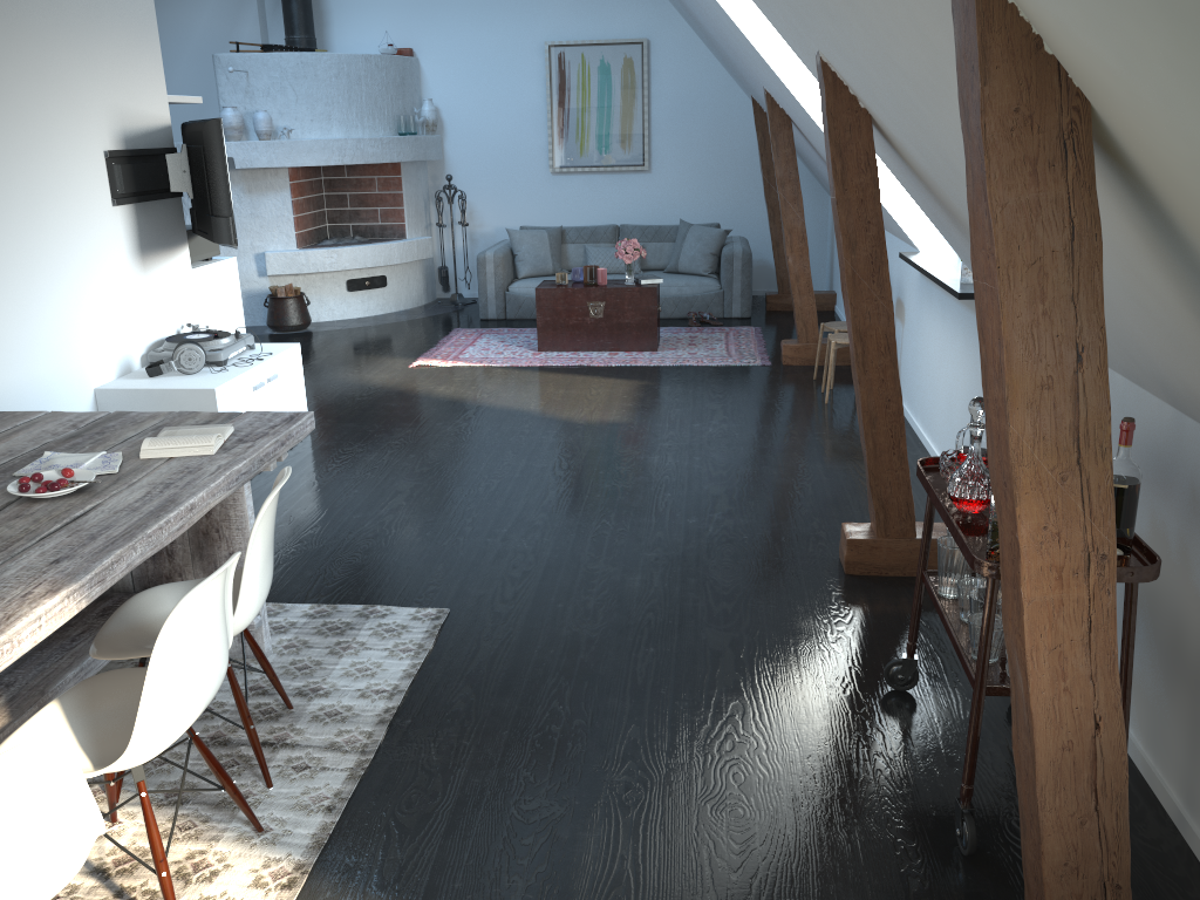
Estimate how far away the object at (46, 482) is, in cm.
266.5
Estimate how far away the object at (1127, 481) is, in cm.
229.1
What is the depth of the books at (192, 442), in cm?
304.2
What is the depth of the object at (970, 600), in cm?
267.8
